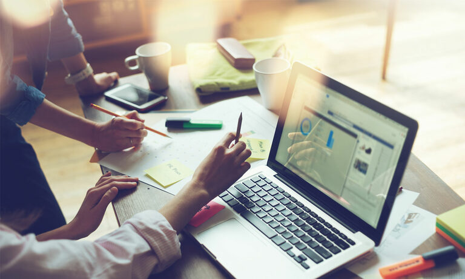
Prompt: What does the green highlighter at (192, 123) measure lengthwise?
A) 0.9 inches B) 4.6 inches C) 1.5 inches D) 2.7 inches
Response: B)

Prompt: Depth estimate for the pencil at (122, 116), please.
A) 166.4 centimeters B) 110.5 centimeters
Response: B)

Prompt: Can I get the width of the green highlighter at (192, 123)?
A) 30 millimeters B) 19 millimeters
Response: B)

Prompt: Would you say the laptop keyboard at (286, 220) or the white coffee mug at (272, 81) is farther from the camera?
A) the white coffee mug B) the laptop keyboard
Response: A)

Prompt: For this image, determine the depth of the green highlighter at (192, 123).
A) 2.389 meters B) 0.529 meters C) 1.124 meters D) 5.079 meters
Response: C)

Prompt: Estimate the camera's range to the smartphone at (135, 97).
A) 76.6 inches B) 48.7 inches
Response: B)

